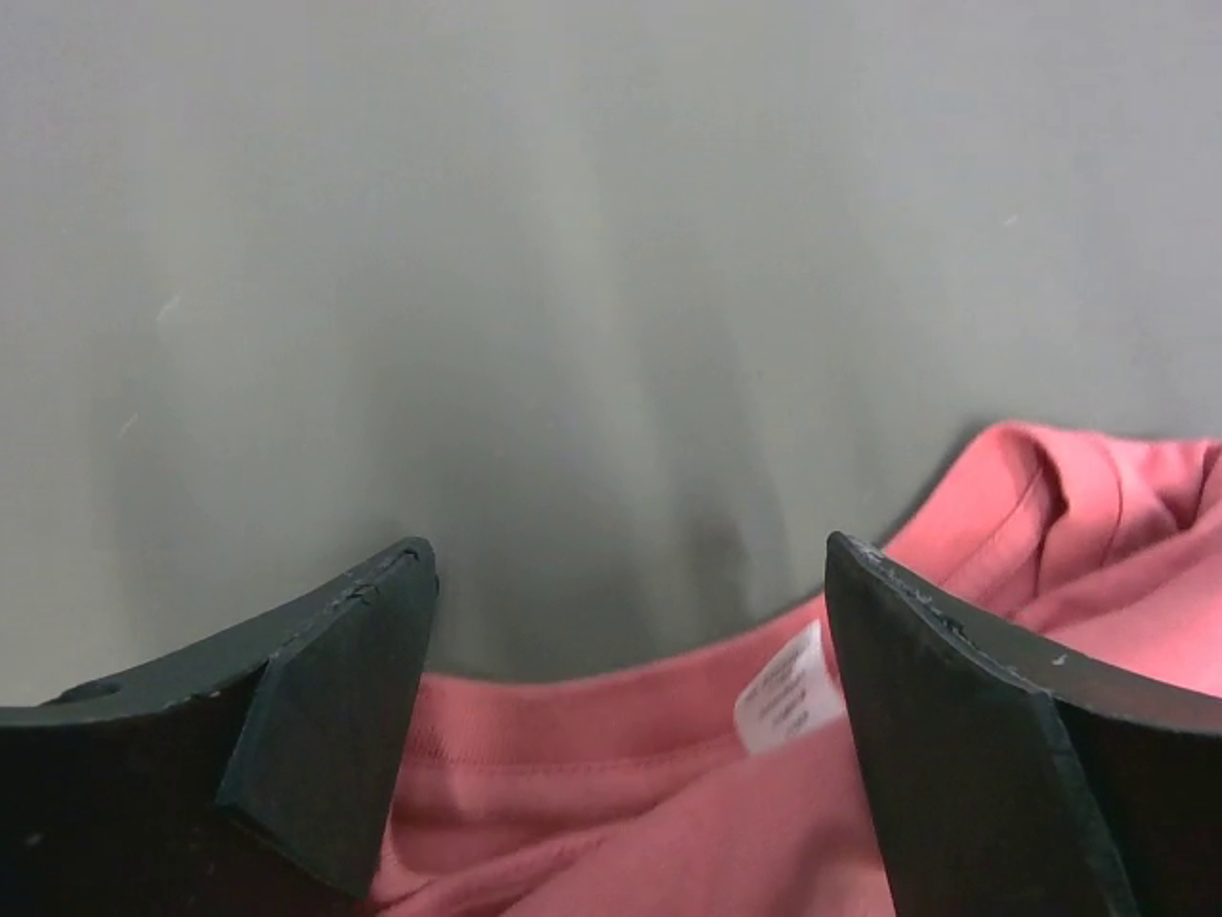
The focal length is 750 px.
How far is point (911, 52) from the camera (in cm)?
20.7
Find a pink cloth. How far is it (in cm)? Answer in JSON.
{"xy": [592, 797], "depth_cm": 15.0}
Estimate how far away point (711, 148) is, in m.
0.185
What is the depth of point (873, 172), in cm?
19.6
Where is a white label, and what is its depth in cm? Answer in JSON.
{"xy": [791, 698], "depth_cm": 15.9}
